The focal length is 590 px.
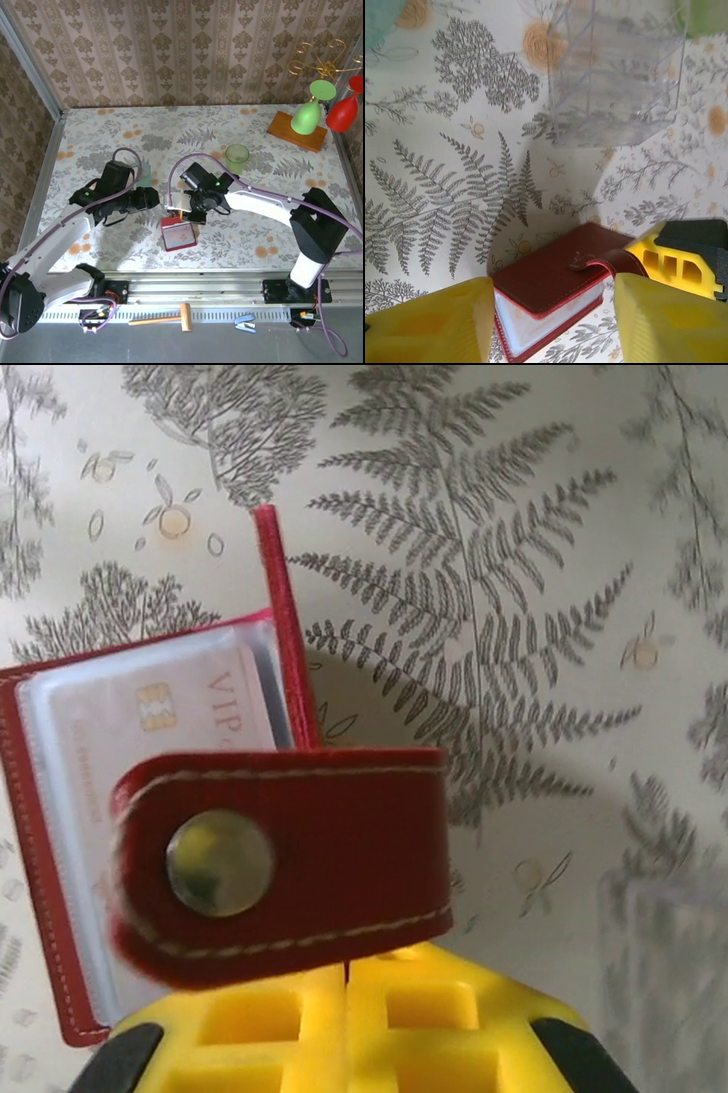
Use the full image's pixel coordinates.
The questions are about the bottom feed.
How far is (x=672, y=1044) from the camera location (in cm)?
17.1

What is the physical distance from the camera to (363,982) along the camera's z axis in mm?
71

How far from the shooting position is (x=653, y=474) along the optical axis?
0.601ft

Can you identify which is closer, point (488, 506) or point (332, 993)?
point (332, 993)

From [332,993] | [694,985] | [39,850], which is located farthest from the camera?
[694,985]

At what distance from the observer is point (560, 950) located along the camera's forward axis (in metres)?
0.17

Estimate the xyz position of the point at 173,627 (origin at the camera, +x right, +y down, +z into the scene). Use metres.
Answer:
(-0.055, -0.029, 0.168)

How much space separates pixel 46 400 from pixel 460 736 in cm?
15.7

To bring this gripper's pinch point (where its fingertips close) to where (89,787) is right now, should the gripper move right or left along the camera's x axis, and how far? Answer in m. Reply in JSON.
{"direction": "left", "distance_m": 0.066}

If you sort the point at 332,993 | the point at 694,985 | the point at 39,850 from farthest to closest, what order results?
the point at 694,985 > the point at 39,850 > the point at 332,993

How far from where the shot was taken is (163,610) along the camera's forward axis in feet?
0.55

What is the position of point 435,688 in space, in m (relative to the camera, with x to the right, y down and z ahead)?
(0.020, -0.012, 0.173)

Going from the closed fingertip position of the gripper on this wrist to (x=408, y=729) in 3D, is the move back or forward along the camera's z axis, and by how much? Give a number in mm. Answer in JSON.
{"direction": "forward", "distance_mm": 78}

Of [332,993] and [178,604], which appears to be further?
[178,604]

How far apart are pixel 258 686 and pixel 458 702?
0.06 metres

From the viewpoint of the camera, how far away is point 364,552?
0.17m

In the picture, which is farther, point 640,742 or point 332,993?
point 640,742

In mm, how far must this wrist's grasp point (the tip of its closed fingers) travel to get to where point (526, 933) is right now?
94

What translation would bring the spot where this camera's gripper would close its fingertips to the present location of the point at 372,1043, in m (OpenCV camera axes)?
(0.004, -0.004, -0.034)

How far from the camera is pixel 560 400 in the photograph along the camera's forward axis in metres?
0.18

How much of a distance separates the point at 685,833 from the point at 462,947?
74 millimetres

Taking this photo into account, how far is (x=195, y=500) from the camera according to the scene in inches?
6.72

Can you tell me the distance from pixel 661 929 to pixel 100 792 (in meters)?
0.16

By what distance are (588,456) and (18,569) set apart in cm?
17.3

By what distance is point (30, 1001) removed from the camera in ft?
0.52

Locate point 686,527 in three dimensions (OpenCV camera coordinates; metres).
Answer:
(0.098, -0.062, 0.183)

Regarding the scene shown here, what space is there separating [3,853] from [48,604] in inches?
2.82
